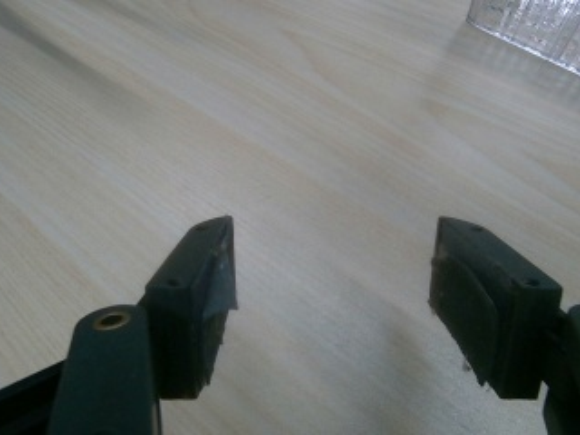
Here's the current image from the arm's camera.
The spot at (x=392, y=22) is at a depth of 0.211 metres.
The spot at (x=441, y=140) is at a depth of 0.166 metres.
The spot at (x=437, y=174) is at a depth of 0.157 metres.
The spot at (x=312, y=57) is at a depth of 0.198 metres.
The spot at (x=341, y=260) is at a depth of 0.140 metres.
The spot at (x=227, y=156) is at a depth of 0.167 metres.
